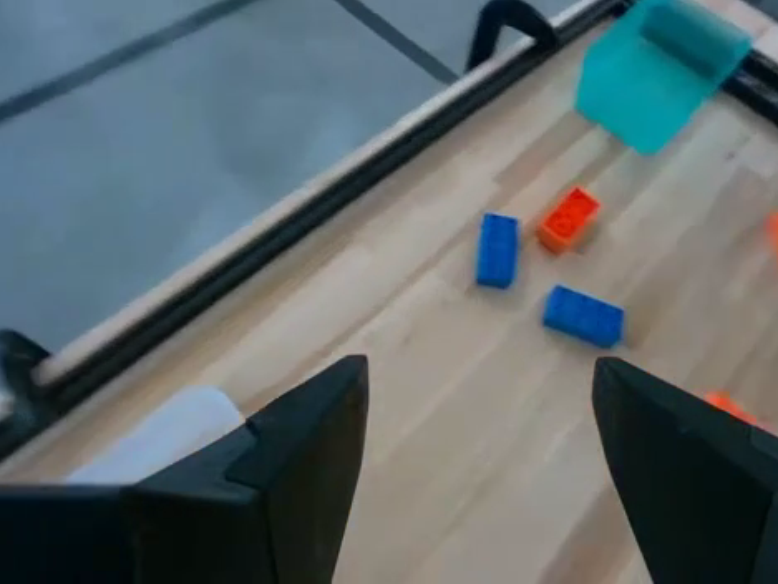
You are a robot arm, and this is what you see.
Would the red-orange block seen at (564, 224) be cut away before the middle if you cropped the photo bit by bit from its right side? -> Yes
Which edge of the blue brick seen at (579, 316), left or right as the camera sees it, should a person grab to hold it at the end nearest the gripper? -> Left
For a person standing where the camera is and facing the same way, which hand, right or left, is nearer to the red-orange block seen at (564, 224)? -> Right
